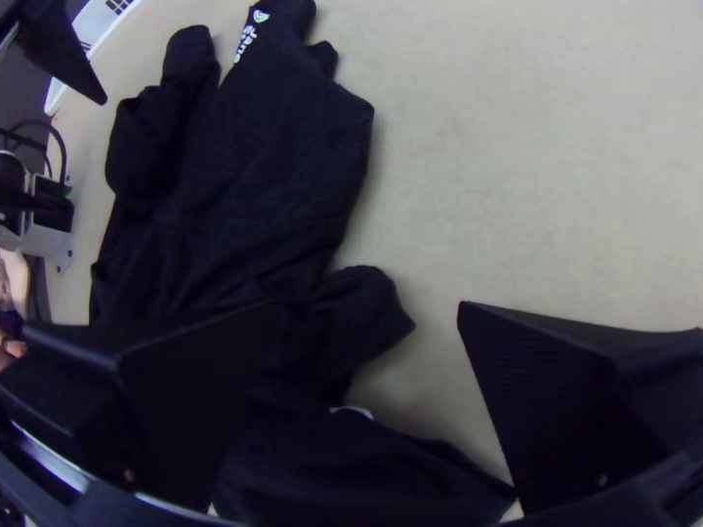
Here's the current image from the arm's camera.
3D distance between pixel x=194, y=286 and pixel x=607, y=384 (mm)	159
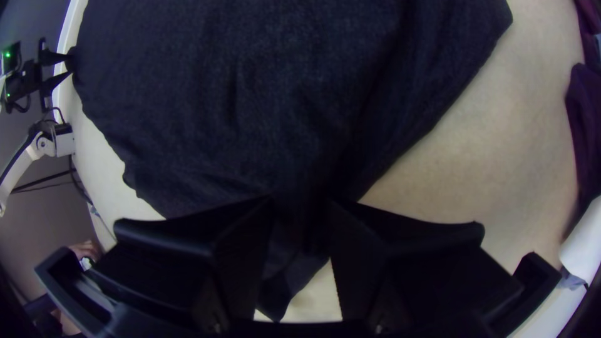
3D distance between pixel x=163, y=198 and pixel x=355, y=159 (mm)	149
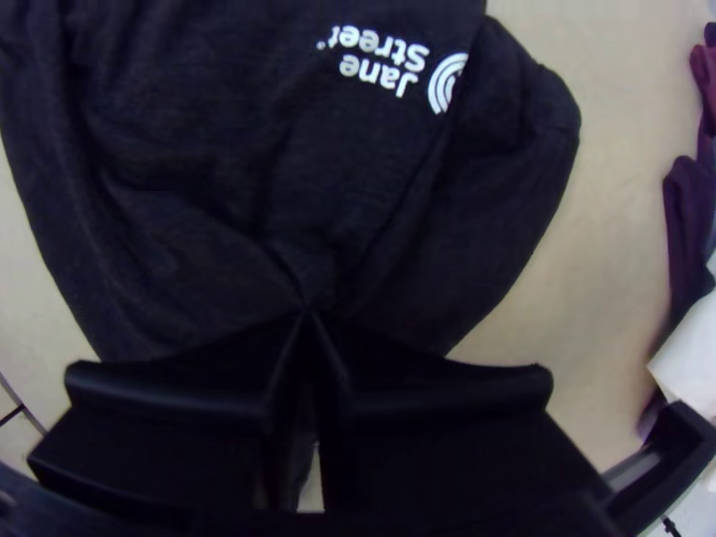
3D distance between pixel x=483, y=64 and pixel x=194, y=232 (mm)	123
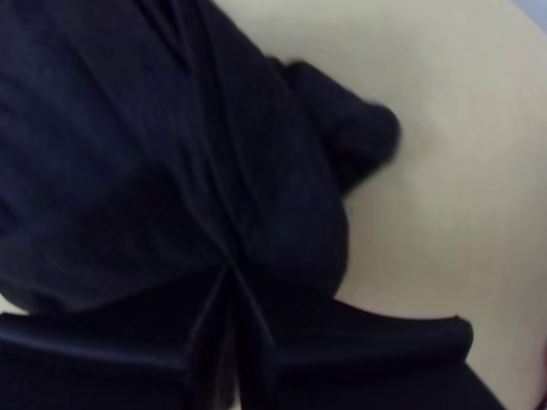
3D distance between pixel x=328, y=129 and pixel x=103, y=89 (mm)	111
